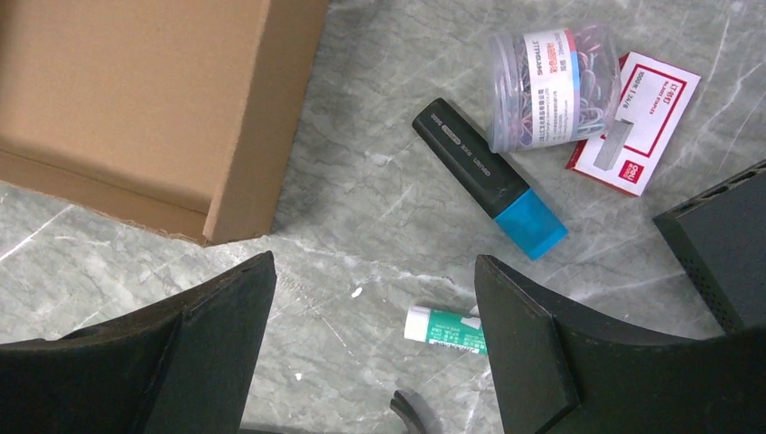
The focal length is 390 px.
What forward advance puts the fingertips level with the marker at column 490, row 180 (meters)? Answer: 0.072
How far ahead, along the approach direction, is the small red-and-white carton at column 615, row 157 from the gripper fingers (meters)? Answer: 0.075
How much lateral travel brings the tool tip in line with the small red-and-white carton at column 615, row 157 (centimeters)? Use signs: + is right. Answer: +12.5
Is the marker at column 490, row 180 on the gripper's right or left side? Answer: right
